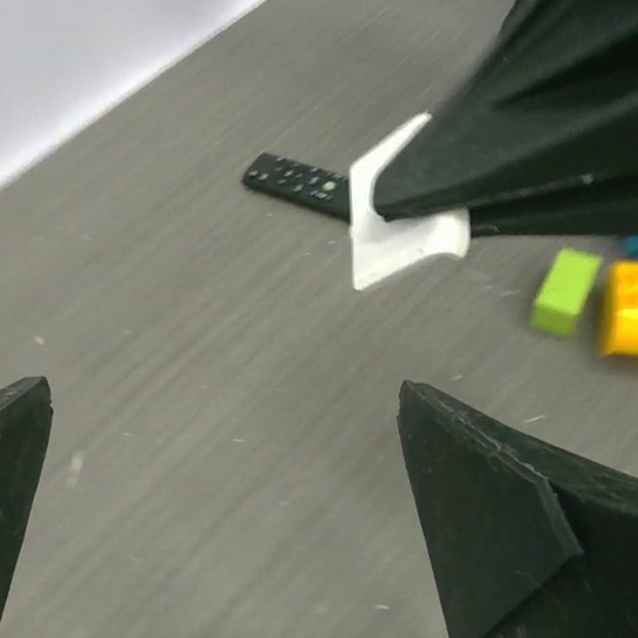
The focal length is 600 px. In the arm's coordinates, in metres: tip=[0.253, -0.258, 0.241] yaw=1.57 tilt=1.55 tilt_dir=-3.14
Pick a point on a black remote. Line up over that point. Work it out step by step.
Black remote: at (300, 183)
Going straight down, the gripper lands at: (324, 610)
Offset right in the image ≈ 0.016 m (measured parallel to the ground, though from here the point appears left of the landing spot)
Offset up in the image ≈ 0.326 m
Image right, in the arm's axes = (cos(yaw), sin(yaw)) = (cos(1.57), sin(1.57)) = (0.001, 1.000)
Image up, in the arm's axes = (-sin(yaw), cos(yaw)) = (-1.000, 0.001)
Move = offset right × image right + offset up × image up = 0.016 × (0.001, 1.000) + 0.326 × (-1.000, 0.001) = (-0.326, 0.016) m
Target = tip + move = (0.253, -0.258) + (-0.326, 0.016) = (-0.073, -0.242) m
Distance to move = √((-0.326)² + 0.016²) = 0.326 m
Lined up already (within 0.02 m)? 0.326 ≥ 0.02, so no
